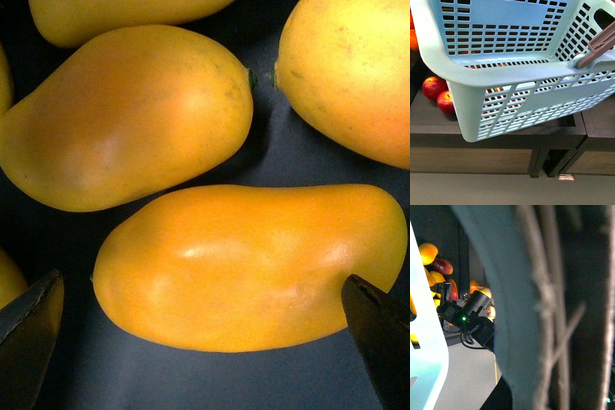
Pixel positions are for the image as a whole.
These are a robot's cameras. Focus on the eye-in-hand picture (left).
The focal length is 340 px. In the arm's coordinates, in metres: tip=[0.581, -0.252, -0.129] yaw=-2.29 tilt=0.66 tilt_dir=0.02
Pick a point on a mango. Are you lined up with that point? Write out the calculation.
Mango: at (251, 265)
Going straight down, the gripper lands at: (210, 279)
Gap right in the picture ≈ 0.012 m
Gap up in the picture ≈ 0.005 m
Picture right, in the arm's axes = (cos(yaw), sin(yaw)) = (cos(-2.29), sin(-2.29)) = (-0.659, -0.752)
Picture up, in the arm's axes = (-sin(yaw), cos(yaw)) = (0.752, -0.659)
Move = gap right * picture right + gap up * picture up = 0.012 * (-0.659, -0.752) + 0.005 * (0.752, -0.659) = (-0.004, -0.012) m
New position = tip + move = (0.581, -0.252) + (-0.004, -0.012) = (0.577, -0.264) m
Distance to move = sqrt((-0.004)^2 + (-0.012)^2) = 0.013 m
Lined up (within 0.02 m)? 0.013 < 0.02, so yes
